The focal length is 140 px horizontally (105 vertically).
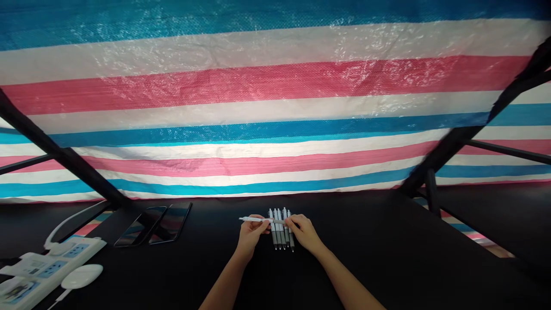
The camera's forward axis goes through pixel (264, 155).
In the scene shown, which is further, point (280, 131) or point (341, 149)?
point (341, 149)

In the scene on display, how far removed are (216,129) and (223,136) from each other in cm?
2.5

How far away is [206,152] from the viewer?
0.380m

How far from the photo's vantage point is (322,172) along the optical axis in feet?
1.386

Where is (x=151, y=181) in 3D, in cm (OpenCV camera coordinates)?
(-37.1, 11.2, 44.5)

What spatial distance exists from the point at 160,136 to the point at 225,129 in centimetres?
16.9

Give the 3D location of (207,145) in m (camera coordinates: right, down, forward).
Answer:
(-0.154, -0.035, 0.365)

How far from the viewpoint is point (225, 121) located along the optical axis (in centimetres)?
30.0

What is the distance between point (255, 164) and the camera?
1.266 ft

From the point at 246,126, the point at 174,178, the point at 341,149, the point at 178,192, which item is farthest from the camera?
the point at 178,192

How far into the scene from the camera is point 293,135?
32.0 cm

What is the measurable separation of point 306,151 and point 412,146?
348 mm

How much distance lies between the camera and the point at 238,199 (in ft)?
1.767

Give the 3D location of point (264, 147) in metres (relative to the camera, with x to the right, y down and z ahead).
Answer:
(-0.001, -0.026, 0.350)

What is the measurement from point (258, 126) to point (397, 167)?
0.520 m

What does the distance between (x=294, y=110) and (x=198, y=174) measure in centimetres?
34.8

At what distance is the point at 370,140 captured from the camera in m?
0.358

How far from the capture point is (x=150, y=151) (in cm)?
39.3

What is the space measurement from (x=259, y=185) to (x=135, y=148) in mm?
401

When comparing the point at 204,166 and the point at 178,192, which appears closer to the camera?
the point at 204,166

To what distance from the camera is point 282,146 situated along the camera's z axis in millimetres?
343

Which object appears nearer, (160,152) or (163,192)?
(160,152)

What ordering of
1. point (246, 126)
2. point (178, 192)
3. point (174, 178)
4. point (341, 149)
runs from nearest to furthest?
point (246, 126)
point (341, 149)
point (174, 178)
point (178, 192)
